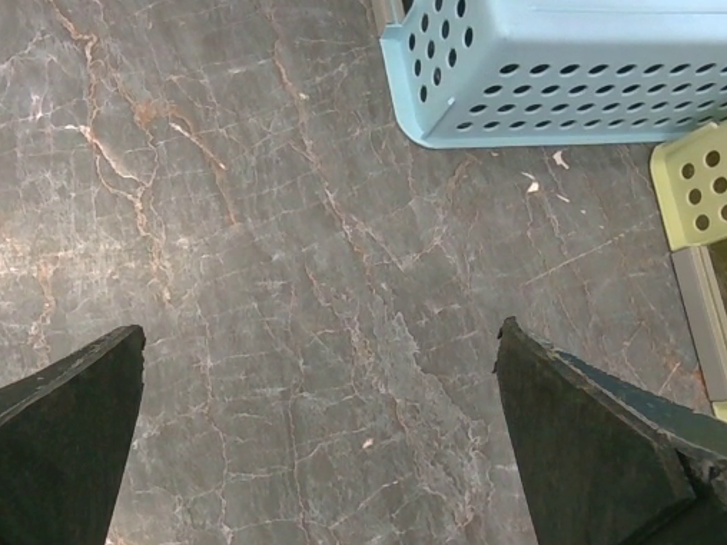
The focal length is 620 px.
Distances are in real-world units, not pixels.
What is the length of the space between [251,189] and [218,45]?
0.256ft

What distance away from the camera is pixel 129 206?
10.57 inches

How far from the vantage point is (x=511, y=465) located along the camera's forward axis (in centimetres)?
28.6

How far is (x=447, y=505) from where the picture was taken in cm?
27.4

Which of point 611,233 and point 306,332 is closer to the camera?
point 306,332

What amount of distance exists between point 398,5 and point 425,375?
0.190 meters

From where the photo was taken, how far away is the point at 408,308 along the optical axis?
29.2 cm

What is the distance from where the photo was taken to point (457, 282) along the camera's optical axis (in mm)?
303

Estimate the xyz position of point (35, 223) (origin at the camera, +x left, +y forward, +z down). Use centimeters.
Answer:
(14.0, 25.5, -2.1)

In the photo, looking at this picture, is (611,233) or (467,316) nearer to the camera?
(467,316)

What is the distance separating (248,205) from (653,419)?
222mm

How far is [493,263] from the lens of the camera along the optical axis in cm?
31.1

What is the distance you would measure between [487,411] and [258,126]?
0.172m

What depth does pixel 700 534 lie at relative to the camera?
0.072 metres

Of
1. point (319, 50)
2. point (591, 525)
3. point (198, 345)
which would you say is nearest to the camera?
point (591, 525)

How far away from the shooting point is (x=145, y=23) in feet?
0.963

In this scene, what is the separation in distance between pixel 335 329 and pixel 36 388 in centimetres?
18.7

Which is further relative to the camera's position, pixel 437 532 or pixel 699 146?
pixel 699 146

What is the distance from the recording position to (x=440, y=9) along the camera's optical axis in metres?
0.284

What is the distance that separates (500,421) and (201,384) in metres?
0.137

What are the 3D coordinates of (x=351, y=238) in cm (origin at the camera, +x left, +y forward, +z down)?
(0.6, 29.4, -1.6)

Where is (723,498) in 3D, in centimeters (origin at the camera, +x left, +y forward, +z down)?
(-3.8, 6.7, 2.4)

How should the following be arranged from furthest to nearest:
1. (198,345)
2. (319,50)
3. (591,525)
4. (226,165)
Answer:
(319,50) > (226,165) > (198,345) > (591,525)
